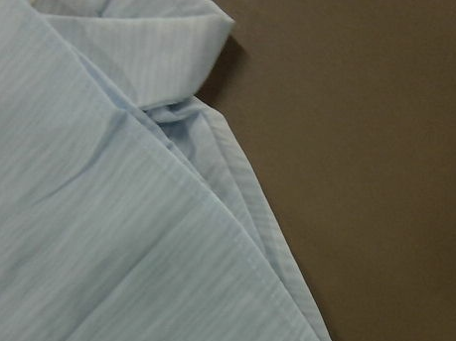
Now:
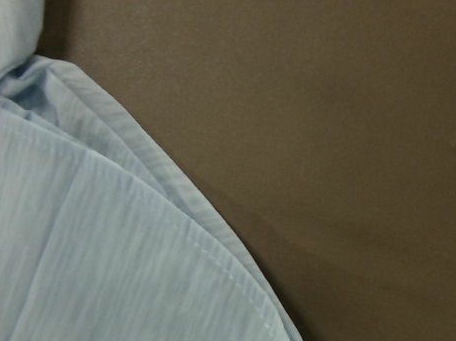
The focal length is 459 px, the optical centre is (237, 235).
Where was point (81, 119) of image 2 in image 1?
[214, 165]
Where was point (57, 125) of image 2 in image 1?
[191, 161]
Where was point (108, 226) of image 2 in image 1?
[205, 262]
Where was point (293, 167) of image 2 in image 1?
[380, 271]
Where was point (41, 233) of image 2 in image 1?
[143, 245]
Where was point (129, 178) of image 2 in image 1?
[238, 229]
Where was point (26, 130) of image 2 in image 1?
[164, 157]
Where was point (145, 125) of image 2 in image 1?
[266, 189]
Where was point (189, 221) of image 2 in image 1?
[278, 282]
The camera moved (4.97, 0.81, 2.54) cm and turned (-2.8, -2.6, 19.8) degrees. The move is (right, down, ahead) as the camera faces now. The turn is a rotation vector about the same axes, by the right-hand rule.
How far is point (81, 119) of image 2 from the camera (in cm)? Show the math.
Match in image 1: (214, 165)
Lens distortion: small
With the camera's turn undone = (214, 165) rotated by (2.8, 2.6, -19.8) degrees = (208, 151)
Disparity in x = 208 − 81 = 127 px
Pixels from centre = 208 − 237 = -29 px
Depth = (focal length × move right − pixels from centre × move ahead) ÷ disparity = (459 × 4.97 − (-29) × 2.54) ÷ 127 = (2281.23 − (-73.66)) ÷ 127 = 2354.89 ÷ 127 = 18.5 cm
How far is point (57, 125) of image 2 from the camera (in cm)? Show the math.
Match in image 1: (191, 161)
Lens distortion: small
With the camera's turn undone = (191, 161) rotated by (2.8, 2.6, -19.8) degrees = (185, 155)
Disparity in x = 185 − 57 = 128 px
Pixels from centre = 185 − 237 = -52 px
Depth = (focal length × move right − pixels from centre × move ahead) ÷ disparity = (459 × 4.97 − (-52) × 2.54) ÷ 128 = (2281.23 − (-132.08)) ÷ 128 = 2413.31 ÷ 128 = 18.9 cm
